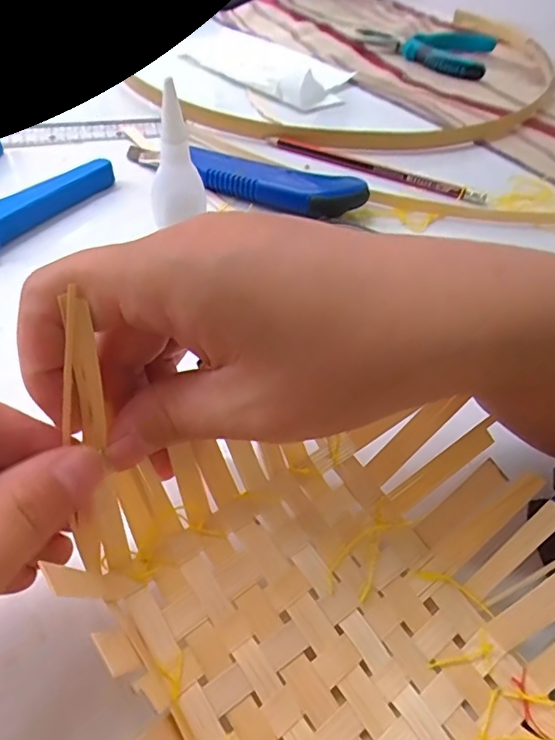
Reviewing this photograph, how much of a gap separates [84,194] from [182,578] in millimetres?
266

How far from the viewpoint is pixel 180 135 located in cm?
27.7

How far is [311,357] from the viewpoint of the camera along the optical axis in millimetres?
130

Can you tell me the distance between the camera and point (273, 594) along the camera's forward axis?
0.175 meters

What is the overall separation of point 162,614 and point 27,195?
0.263m

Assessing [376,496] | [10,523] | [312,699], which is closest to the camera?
[10,523]

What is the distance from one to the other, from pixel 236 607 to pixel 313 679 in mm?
32

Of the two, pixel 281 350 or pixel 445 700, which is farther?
pixel 445 700

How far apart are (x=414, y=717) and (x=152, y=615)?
8.7cm

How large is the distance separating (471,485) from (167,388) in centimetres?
10.9

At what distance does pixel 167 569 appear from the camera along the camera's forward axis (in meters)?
0.170

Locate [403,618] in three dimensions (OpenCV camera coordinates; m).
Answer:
(0.043, 0.085, 0.178)

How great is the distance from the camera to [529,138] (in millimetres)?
426

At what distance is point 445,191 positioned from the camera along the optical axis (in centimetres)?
36.4

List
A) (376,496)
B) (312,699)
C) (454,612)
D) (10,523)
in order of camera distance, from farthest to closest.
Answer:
(376,496) → (454,612) → (312,699) → (10,523)

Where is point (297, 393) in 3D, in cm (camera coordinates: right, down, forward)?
(0.5, 0.6, 13.6)

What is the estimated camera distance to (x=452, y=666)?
0.558 ft

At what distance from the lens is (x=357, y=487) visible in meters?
0.202

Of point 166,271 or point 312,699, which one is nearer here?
point 166,271

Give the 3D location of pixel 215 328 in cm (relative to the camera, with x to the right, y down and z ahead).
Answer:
(-1.5, -1.0, 13.0)

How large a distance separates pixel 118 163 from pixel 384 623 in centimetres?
34.0

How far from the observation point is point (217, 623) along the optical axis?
0.166 metres
